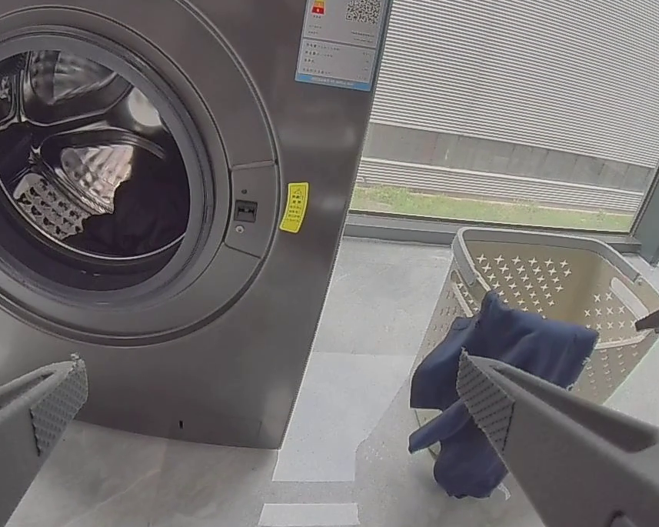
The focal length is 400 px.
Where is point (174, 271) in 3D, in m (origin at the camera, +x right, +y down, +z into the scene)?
(-0.167, 0.013, 0.417)

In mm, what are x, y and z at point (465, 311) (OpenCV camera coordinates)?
(207, 77, 618)

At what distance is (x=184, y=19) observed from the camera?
0.27m

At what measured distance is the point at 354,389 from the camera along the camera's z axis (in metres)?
0.82

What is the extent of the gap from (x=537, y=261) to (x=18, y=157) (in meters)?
0.97

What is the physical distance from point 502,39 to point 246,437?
3.944ft

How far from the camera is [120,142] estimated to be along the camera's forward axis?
0.60m

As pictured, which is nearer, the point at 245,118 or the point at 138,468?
the point at 245,118

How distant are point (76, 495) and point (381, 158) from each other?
1120 mm

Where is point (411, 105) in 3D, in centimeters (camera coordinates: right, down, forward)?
(25.2, -45.7, 112.2)

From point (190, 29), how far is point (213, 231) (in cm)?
19.8

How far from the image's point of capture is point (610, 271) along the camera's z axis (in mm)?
740

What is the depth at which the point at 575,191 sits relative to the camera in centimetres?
143.1

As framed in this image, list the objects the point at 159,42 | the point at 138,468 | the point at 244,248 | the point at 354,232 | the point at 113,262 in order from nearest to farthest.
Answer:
the point at 159,42 < the point at 244,248 < the point at 113,262 < the point at 138,468 < the point at 354,232

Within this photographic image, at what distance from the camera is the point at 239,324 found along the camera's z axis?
1.534 feet

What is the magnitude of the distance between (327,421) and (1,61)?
74.6 cm

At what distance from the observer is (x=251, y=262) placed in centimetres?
41.9

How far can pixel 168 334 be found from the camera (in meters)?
0.48

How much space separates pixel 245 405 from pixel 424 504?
1.158ft

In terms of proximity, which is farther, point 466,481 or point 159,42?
point 466,481

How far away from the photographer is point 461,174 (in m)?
1.30

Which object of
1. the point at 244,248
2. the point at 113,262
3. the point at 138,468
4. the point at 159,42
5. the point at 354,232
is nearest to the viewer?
the point at 159,42
